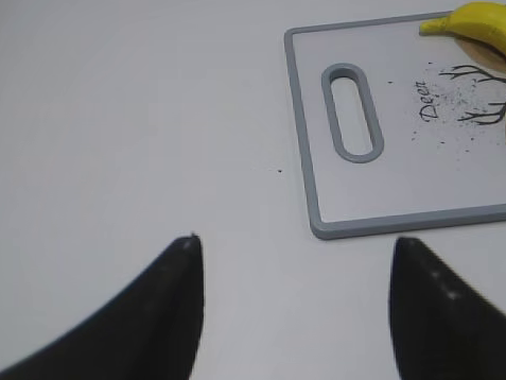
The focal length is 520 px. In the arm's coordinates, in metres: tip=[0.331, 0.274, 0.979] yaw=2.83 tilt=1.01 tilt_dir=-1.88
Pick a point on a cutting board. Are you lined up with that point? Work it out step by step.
Cutting board: at (311, 155)
Where the gripper would land if lowered straight down: below the image
Offset right in the image ≈ 0.015 m
Offset up in the image ≈ 0.198 m
Image right, in the arm's axes = (cos(yaw), sin(yaw)) = (cos(2.83), sin(2.83)) = (-0.952, 0.307)
Image up, in the arm's axes = (-sin(yaw), cos(yaw)) = (-0.307, -0.952)
Move = offset right · image right + offset up · image up = 0.015 · (-0.952, 0.307) + 0.198 · (-0.307, -0.952) = (-0.075, -0.184) m
New position = tip + move = (0.331, 0.274) + (-0.075, -0.184) = (0.256, 0.090) m
Distance to move = √((-0.075)² + (-0.184)²) = 0.199 m
Lined up (within 0.02 m)? 0.199 ≥ 0.02, so no
